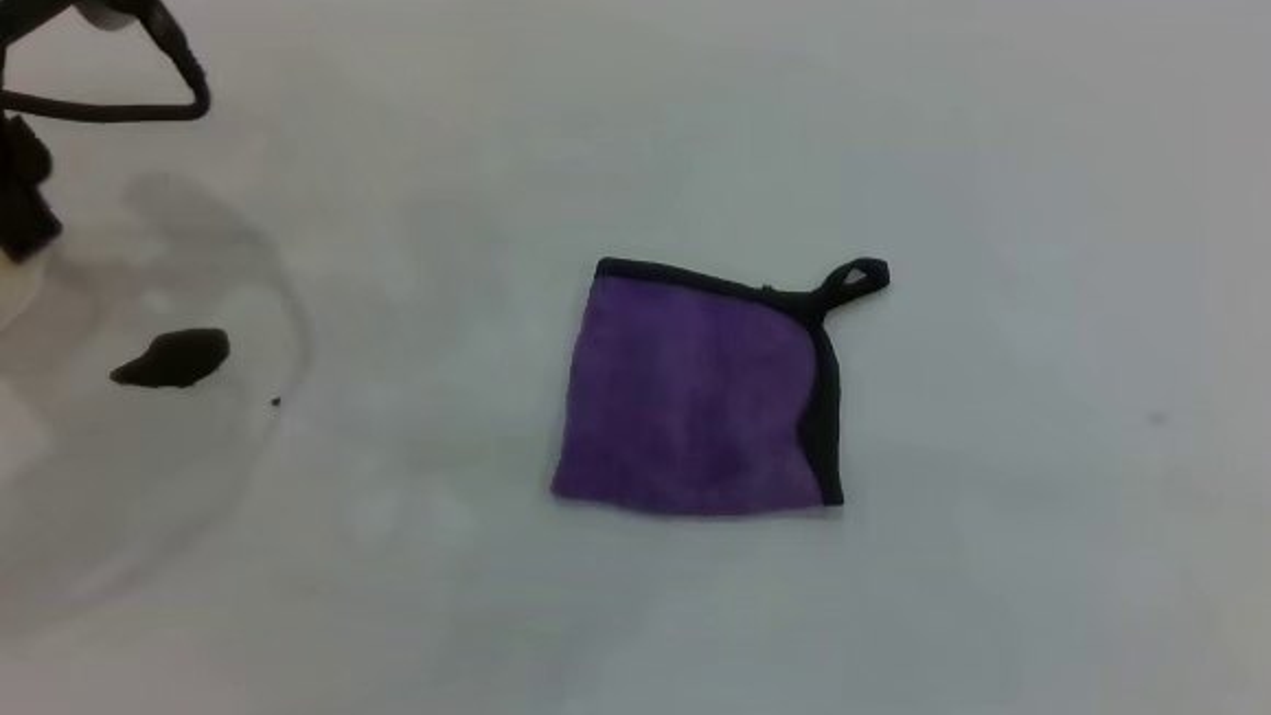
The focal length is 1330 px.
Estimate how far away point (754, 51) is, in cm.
67.3
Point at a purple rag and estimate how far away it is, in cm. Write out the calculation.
Position in the image: (704, 378)
Opposite edges: (576, 356), (838, 398)
Size in the image = √((838 − 576)² + (398 − 356)²) = 265 px
Actual size ≈ 11.4 cm
Distance from the camera = focal length × actual size / size in the image = 1330 × 11.4 / 265 = 57.2 cm
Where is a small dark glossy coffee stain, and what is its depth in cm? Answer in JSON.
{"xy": [187, 356], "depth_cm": 58.1}
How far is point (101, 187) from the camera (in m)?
0.629
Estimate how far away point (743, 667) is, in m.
0.507
